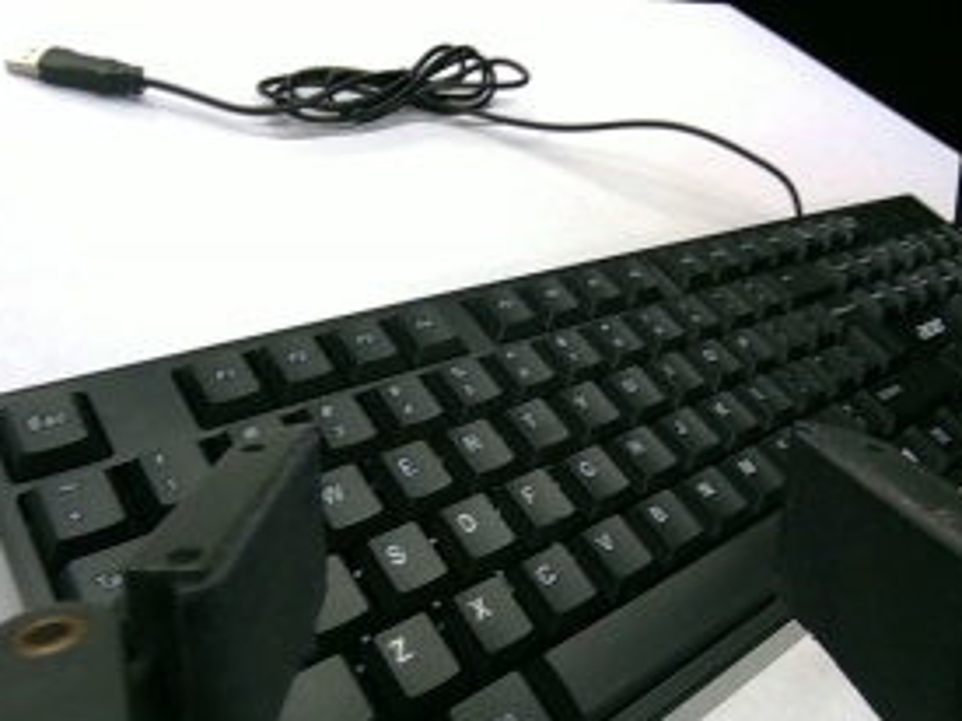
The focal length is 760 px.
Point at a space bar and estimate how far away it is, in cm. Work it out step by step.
Location: (610, 663)
Endpoints: (649, 592), (691, 656)
Apparent size = √((691 − 649)² + (656 − 592)²) = 77 px
Real size ≈ 1.6 cm
Distance = focal length × real size / apparent size = 760 × 1.6 / 77 = 15.8 cm
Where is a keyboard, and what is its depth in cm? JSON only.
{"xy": [550, 411], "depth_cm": 20.1}
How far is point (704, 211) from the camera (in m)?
0.358
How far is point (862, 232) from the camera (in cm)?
34.2
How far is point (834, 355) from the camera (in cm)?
26.3
